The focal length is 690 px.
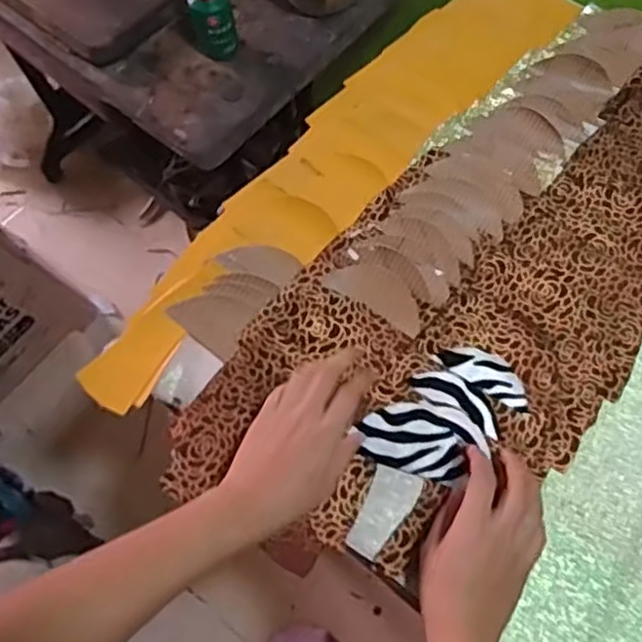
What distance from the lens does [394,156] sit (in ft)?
2.241

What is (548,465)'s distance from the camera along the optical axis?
56.6cm

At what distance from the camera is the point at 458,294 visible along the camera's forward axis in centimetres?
61.6

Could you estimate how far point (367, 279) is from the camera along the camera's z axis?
2.042 feet

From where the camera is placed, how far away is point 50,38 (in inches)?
29.90

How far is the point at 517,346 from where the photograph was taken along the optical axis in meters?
0.599

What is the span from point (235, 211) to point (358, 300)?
0.476 feet

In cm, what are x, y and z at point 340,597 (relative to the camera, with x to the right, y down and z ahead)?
(4.2, 47.3, 128.9)

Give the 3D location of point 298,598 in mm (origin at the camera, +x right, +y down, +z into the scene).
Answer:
(-31, 473, 1293)

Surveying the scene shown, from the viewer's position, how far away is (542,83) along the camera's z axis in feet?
2.230

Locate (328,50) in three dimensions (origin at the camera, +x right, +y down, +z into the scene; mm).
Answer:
(10, -310, 758)

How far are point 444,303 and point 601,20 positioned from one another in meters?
0.382

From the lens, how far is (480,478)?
513mm

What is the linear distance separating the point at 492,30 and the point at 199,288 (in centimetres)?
42.4

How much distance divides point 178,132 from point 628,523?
1.819 ft

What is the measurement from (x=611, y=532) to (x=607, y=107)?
41.6 cm

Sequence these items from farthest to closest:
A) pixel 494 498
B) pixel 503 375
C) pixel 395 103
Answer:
1. pixel 395 103
2. pixel 503 375
3. pixel 494 498

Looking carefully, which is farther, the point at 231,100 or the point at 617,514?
the point at 231,100

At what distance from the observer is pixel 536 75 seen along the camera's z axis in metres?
0.683

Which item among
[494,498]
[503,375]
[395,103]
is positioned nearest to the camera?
[494,498]

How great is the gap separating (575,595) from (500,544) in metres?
0.096

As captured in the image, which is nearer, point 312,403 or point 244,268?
point 312,403

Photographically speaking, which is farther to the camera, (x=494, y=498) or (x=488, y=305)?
(x=488, y=305)
